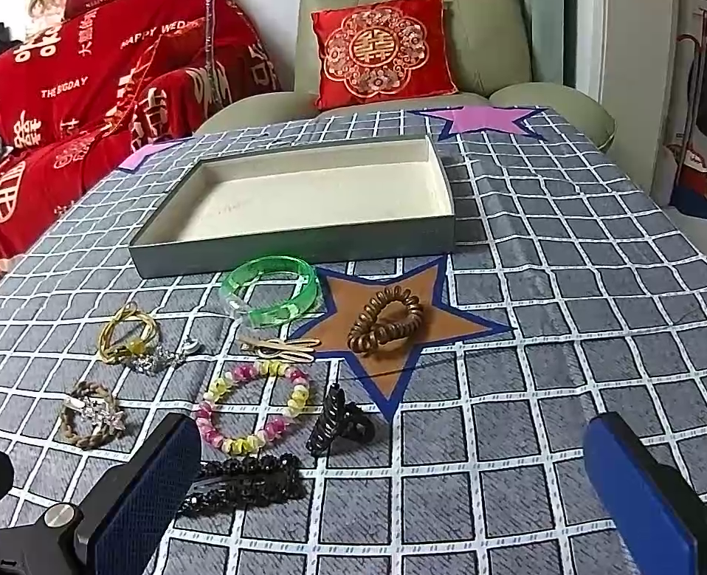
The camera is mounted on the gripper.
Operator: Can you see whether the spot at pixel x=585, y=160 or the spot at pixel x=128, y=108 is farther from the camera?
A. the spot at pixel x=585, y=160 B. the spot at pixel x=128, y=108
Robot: B
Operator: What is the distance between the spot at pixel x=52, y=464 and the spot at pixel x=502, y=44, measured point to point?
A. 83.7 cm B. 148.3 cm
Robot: B
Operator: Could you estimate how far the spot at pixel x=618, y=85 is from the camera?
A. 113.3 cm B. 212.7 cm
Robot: A
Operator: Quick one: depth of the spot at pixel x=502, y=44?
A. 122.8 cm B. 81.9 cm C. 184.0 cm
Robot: A
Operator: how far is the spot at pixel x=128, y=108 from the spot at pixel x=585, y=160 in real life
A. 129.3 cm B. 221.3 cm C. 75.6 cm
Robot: A
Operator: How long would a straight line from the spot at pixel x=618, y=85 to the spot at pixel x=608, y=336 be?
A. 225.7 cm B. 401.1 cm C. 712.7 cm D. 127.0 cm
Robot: D
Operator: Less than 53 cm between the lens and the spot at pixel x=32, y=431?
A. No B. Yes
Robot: B
